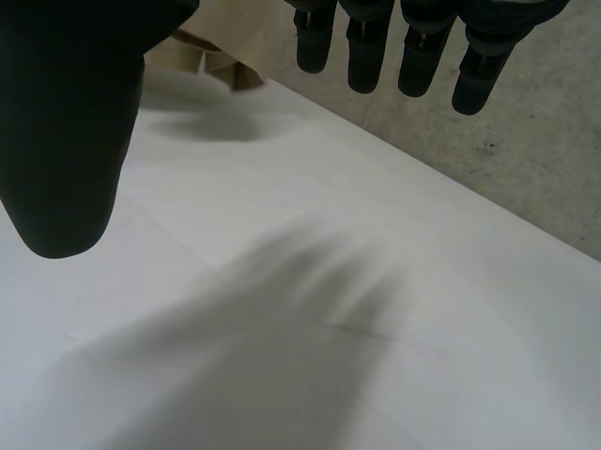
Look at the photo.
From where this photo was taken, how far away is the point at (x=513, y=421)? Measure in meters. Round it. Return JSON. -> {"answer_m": 0.20}
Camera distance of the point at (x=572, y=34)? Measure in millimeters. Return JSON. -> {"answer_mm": 512}
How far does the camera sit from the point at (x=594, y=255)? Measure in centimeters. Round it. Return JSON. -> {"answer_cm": 56}
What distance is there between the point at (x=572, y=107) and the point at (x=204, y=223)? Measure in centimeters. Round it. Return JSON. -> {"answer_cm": 57}
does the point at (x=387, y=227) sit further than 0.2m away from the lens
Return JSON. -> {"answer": true}
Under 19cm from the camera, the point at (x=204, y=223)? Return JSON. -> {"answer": false}
